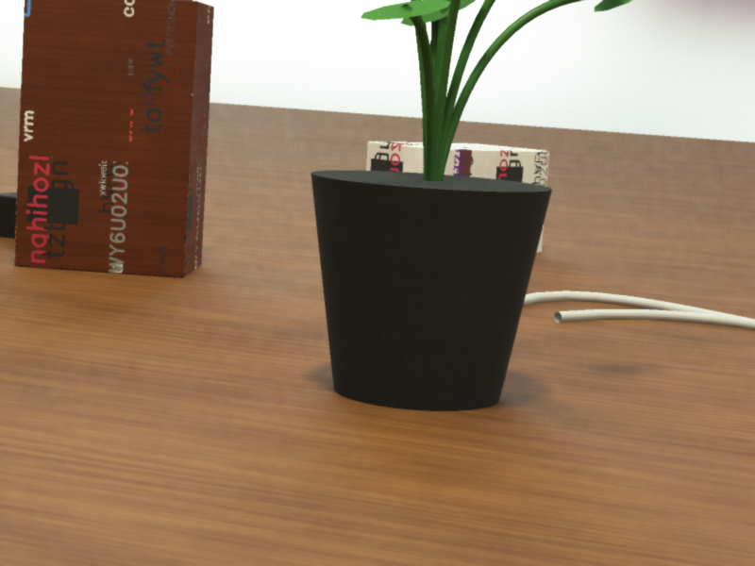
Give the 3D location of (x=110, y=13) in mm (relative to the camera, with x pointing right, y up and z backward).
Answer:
(-154, 156, -921)

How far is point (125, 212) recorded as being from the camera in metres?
0.935

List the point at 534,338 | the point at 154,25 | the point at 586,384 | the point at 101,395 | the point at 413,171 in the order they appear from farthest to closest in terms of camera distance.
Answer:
1. the point at 413,171
2. the point at 154,25
3. the point at 534,338
4. the point at 586,384
5. the point at 101,395

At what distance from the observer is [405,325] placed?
59.7cm

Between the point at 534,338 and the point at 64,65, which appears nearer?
the point at 534,338

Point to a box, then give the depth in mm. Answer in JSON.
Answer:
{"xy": [113, 135], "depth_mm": 929}

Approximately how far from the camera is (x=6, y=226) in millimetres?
1085

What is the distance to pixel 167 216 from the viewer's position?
934mm

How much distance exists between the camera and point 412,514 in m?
0.460

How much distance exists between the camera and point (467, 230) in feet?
1.928

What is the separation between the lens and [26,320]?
754mm

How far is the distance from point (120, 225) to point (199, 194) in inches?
2.43

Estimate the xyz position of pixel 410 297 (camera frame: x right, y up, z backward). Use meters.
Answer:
(0.012, -0.005, -0.594)

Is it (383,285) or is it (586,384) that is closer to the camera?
(383,285)

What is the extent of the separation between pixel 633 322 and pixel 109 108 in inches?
12.80

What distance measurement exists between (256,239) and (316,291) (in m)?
0.274

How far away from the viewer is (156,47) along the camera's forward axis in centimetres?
92.2

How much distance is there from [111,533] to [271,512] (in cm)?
5.0
